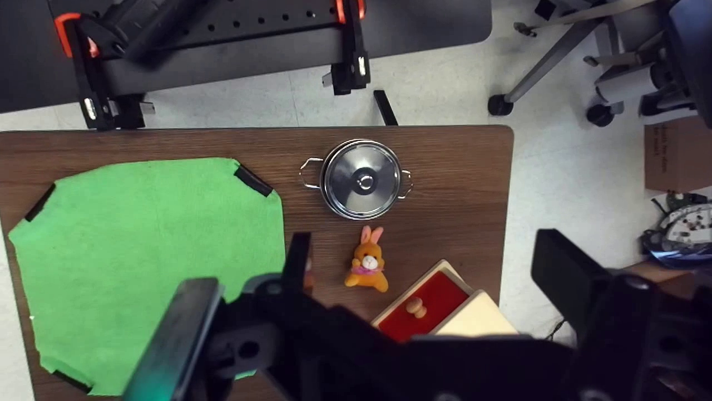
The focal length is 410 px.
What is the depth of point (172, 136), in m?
0.481
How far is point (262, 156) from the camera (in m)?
0.503
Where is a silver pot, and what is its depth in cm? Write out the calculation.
Position in the image: (362, 174)
Edges: (326, 203), (391, 150)
Size in pixels = √((391 − 326)² + (203 − 150)²) = 84 px
Real size ≈ 10.3 cm
Distance = focal length × real size / size in pixels = 410 × 10.3 / 84 = 50.3 cm
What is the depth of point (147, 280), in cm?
50.3
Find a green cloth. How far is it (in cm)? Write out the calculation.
Position in the image: (144, 224)
Edges: (34, 329), (234, 175)
Size in pixels = √((234 − 34)² + (329 − 175)²) = 252 px
Real size ≈ 30.1 cm
Distance = focal length × real size / size in pixels = 410 × 30.1 / 252 = 49.0 cm
